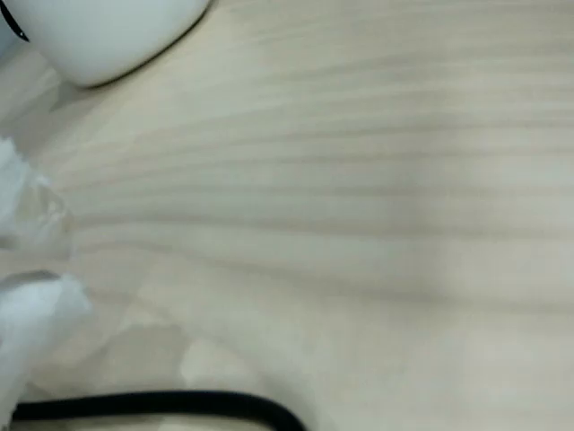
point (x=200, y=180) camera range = 124 mm
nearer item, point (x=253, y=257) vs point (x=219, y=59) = point (x=253, y=257)
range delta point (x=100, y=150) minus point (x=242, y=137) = 31 mm
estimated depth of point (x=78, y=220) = 138 mm
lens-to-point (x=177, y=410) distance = 85 mm
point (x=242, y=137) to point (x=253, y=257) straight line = 40 mm
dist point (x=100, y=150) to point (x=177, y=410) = 104 mm
